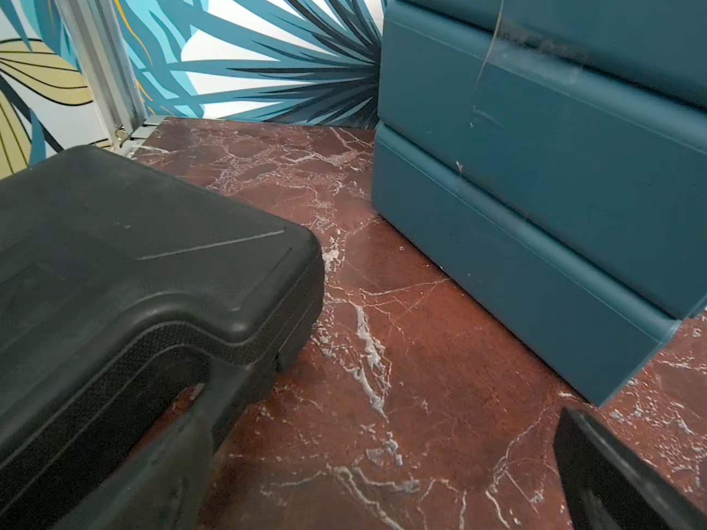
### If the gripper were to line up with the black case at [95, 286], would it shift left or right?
Left.

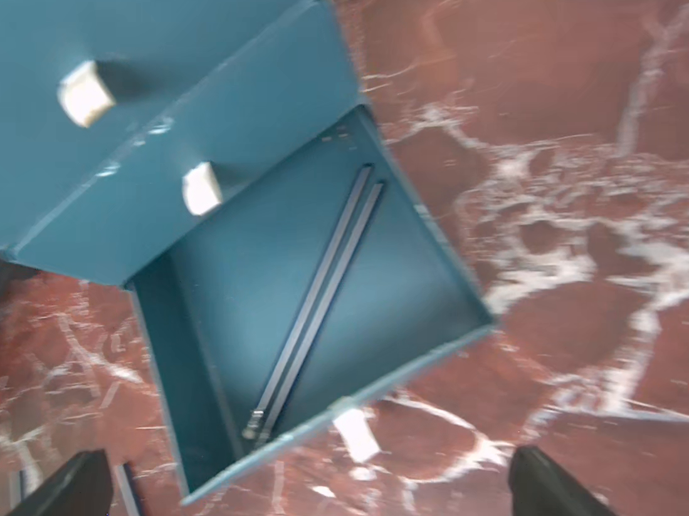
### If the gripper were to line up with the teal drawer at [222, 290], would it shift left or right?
Left.

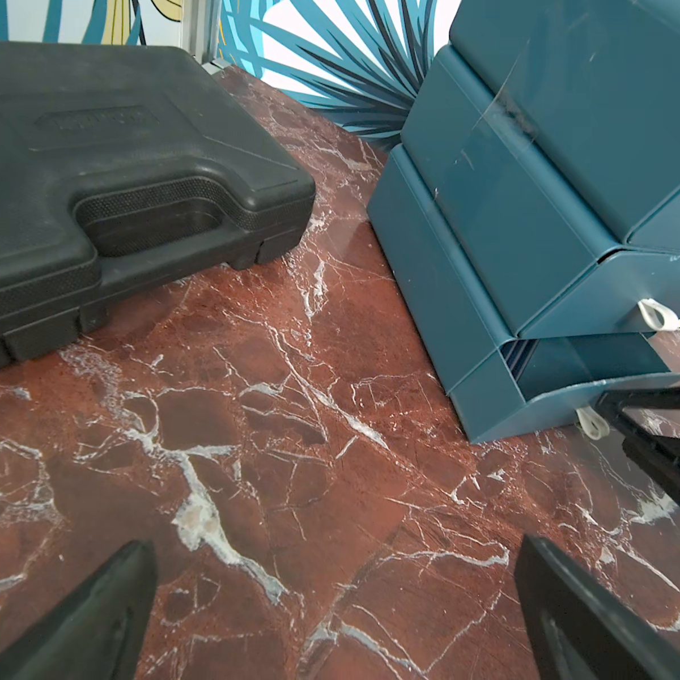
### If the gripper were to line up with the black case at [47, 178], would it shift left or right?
Left.

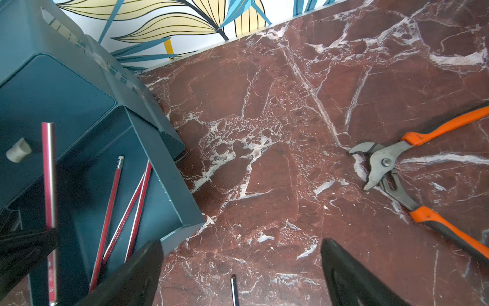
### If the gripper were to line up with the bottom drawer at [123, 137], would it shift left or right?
Left.

